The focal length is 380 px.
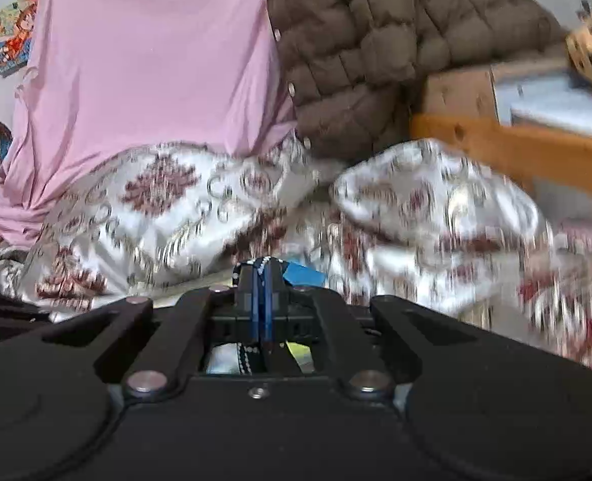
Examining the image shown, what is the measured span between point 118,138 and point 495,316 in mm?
890

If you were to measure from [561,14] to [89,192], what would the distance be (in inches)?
70.88

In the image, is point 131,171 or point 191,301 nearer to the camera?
point 191,301

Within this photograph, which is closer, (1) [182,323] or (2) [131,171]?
(1) [182,323]

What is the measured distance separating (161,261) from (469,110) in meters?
0.524

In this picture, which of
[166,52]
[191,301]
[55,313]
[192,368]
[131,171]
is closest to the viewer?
[192,368]

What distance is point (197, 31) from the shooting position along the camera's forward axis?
2.757ft

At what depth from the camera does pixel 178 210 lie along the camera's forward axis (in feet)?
1.913

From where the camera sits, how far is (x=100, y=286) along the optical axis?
1.672 feet

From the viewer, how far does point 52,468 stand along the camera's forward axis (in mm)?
35

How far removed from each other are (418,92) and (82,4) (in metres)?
0.935

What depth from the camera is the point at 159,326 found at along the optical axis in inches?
2.93

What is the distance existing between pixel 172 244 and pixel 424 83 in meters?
0.496

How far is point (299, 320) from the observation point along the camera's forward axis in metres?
0.092

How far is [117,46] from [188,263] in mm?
702

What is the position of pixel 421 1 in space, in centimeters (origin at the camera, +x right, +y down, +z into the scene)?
(22.2, -38.7, 50.9)

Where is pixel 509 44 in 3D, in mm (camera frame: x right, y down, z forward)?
(380, -318, 504)

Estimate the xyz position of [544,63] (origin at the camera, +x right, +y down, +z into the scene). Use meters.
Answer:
(0.366, -0.234, 0.406)

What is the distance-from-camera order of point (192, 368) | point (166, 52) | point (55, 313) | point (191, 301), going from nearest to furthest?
point (192, 368)
point (191, 301)
point (55, 313)
point (166, 52)

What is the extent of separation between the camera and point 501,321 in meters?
0.258

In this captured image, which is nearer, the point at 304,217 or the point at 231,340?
the point at 231,340

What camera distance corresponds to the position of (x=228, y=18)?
837mm

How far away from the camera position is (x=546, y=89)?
40.0 cm
